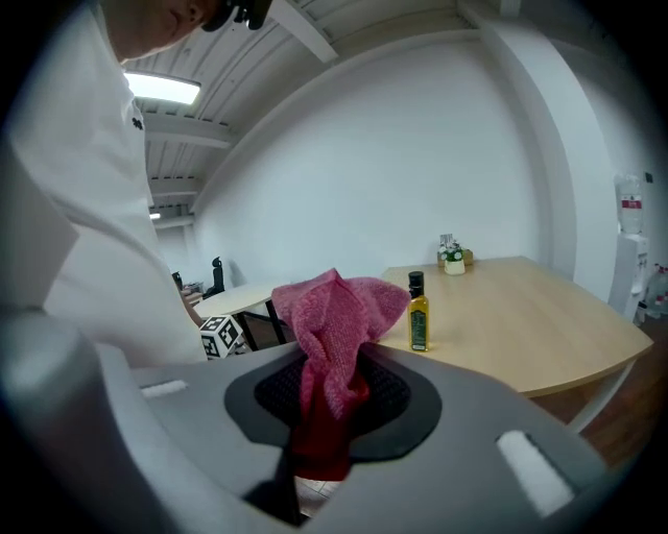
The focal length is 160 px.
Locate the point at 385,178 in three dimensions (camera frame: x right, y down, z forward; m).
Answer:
(0.371, -0.646, 1.079)

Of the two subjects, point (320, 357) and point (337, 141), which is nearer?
point (320, 357)

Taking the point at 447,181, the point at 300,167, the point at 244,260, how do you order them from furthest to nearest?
the point at 244,260 → the point at 300,167 → the point at 447,181

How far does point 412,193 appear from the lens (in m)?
1.02

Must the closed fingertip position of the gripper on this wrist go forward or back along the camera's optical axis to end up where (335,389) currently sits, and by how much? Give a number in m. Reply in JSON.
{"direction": "back", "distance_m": 0.036}

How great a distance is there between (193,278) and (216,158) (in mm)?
3708

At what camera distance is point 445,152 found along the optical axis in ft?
2.70

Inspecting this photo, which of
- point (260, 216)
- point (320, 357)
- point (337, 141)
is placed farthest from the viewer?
point (260, 216)

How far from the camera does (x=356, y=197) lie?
1.23m

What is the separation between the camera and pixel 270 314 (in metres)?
1.55

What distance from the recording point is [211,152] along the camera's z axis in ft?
6.10

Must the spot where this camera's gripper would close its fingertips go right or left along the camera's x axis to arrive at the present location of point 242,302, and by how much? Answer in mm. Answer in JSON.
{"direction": "left", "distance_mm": 703}

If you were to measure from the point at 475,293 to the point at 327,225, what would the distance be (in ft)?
3.98

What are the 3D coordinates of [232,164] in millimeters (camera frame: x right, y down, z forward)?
(-1563, -1505, 1881)

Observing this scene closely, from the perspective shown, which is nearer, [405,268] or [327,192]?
[405,268]

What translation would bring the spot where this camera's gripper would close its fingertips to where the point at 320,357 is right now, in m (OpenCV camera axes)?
(-0.001, -0.003, -0.029)

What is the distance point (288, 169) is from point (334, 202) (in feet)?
2.18

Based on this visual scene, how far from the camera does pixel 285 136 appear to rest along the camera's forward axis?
135.8 cm

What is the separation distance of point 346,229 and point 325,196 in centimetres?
36.4

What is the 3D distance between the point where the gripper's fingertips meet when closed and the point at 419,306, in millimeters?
299

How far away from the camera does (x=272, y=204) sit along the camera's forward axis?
168.1cm

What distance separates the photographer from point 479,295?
1.661 feet

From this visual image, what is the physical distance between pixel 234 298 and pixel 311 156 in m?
1.47

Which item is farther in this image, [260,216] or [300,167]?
[260,216]

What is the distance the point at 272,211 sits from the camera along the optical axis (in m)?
1.71

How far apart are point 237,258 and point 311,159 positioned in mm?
1965

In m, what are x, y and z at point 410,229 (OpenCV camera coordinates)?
(0.552, -0.256, 1.097)
